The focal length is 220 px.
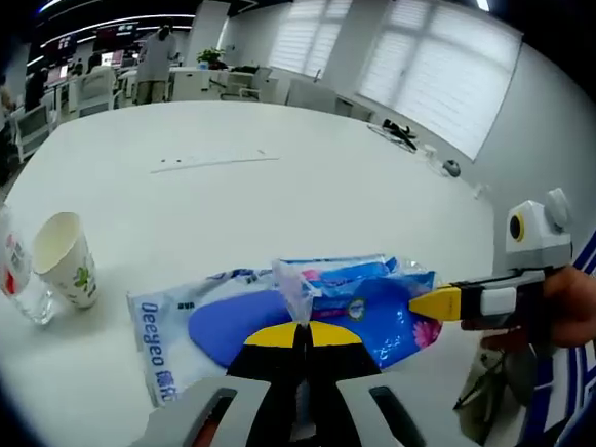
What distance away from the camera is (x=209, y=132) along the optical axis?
519 millimetres

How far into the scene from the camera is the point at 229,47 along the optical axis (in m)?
4.07

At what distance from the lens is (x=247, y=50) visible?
3937mm

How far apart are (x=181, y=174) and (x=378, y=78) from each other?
281.8 cm

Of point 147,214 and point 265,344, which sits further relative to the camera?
point 147,214

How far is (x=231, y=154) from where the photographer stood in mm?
450

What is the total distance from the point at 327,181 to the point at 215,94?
330.4 cm

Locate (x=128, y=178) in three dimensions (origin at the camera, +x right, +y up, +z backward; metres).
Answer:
(-0.303, 0.081, -0.298)

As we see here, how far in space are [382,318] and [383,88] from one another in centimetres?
287.1

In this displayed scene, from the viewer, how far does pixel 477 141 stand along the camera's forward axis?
155.7 centimetres

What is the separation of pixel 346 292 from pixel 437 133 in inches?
98.94

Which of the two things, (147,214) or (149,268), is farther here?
(147,214)

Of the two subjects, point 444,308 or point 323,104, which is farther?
point 323,104

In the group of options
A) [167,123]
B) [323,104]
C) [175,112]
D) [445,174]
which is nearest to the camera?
[167,123]

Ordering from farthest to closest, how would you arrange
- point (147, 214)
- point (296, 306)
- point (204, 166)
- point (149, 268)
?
point (204, 166), point (147, 214), point (149, 268), point (296, 306)

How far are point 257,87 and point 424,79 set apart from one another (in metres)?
2.19

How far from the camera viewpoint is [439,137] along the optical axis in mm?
1865

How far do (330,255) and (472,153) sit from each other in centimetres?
234.1

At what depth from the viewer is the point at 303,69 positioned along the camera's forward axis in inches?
118.53

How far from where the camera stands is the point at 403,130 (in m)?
1.42

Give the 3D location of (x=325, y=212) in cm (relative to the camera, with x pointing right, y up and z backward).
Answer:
(4.9, 1.9, -38.1)

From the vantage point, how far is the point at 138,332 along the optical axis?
128mm

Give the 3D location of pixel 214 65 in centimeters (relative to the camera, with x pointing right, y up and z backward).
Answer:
(-125.9, 237.7, -245.8)
